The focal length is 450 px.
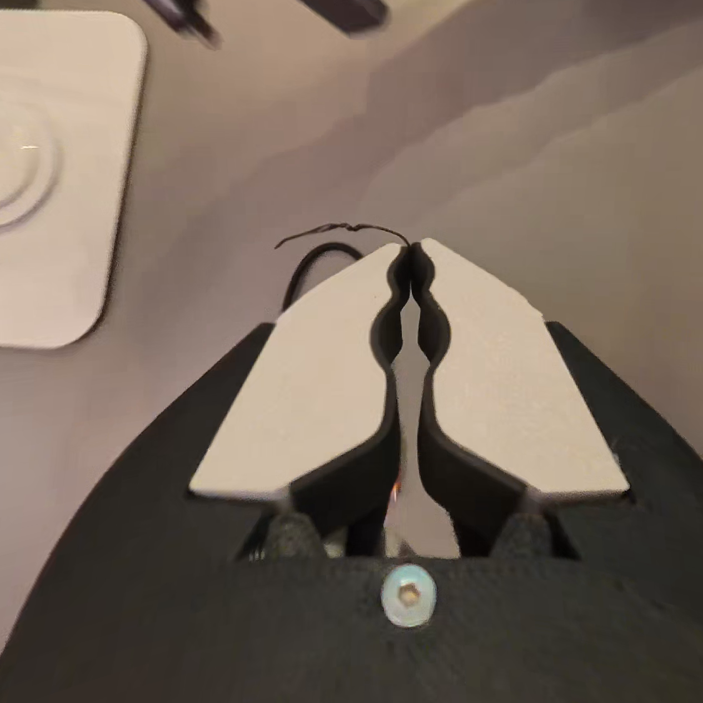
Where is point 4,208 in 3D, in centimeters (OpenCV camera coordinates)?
(-21.3, -9.3, 30.1)

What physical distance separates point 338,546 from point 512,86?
293mm

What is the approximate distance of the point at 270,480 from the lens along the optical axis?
0.07 m

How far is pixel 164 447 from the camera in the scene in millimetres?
77

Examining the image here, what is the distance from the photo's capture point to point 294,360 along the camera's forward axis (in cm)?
8.8

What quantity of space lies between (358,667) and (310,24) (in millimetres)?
340

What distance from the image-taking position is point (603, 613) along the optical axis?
49 millimetres

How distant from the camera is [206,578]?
0.06 m

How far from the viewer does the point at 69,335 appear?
0.976ft

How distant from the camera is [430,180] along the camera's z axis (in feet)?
0.86

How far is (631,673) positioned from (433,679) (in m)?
0.02

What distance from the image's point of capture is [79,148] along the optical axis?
29.9 cm

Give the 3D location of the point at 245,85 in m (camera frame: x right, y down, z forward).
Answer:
(-0.069, -0.177, 0.285)

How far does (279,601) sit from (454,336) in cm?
5.3
